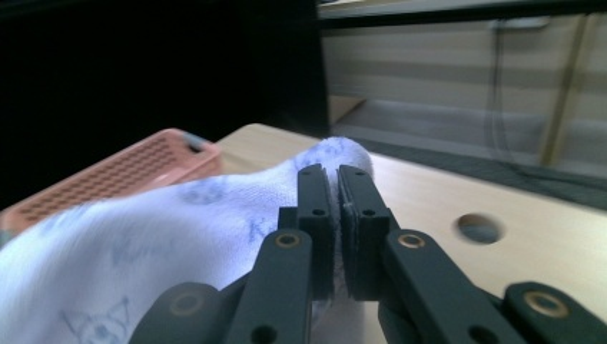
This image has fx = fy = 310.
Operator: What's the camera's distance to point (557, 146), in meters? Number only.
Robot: 1.264
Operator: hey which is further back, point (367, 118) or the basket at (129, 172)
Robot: point (367, 118)
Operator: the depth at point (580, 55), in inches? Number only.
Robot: 41.6
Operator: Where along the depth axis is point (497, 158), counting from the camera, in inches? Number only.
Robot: 56.3
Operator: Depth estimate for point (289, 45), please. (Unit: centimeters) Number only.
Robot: 134.9
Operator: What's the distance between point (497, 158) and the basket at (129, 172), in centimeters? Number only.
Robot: 148.9
